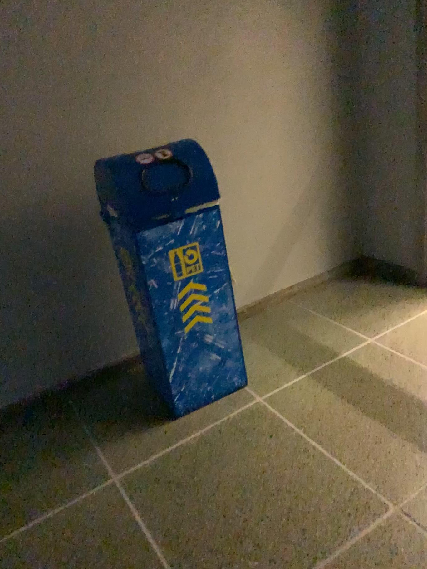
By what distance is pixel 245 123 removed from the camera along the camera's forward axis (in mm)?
2507

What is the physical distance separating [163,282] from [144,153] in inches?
19.0

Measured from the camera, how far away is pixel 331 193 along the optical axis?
9.69 feet

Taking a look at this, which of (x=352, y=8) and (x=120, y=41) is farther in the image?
(x=352, y=8)

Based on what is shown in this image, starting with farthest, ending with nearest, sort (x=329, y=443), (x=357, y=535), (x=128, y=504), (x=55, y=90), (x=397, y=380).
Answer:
(x=397, y=380) → (x=55, y=90) → (x=329, y=443) → (x=128, y=504) → (x=357, y=535)

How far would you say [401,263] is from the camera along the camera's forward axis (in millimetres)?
2918

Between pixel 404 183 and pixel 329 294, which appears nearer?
pixel 404 183

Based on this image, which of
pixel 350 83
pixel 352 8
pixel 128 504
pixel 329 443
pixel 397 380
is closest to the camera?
pixel 128 504

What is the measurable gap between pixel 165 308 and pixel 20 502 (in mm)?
881

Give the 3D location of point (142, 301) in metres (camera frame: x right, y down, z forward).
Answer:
(-0.27, 0.06, 1.93)

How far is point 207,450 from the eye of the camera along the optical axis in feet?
6.40

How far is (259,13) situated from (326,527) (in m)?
2.22

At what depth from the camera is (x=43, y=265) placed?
2208 mm

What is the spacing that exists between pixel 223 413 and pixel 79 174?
1210mm

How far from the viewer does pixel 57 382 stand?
7.91 feet

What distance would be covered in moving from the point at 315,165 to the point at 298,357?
3.66ft

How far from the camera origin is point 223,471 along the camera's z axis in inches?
72.3

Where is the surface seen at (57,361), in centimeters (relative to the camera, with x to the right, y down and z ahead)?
(-74, 37, 238)

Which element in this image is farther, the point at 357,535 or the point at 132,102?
the point at 132,102

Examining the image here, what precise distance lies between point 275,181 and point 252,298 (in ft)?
2.20

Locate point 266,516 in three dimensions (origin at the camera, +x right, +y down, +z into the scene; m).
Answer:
(0.17, 0.75, 1.63)

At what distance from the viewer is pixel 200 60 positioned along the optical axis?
229cm

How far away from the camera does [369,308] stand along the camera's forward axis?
2.75 m
